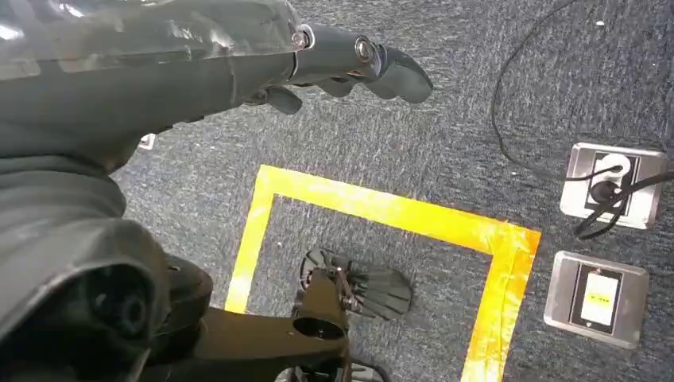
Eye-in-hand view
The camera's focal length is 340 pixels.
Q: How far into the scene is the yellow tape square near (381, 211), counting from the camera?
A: 0.673 m
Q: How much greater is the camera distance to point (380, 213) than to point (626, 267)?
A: 0.178 m
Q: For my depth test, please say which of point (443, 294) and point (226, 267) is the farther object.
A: Point (226, 267)
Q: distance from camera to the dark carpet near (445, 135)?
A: 0.632 m
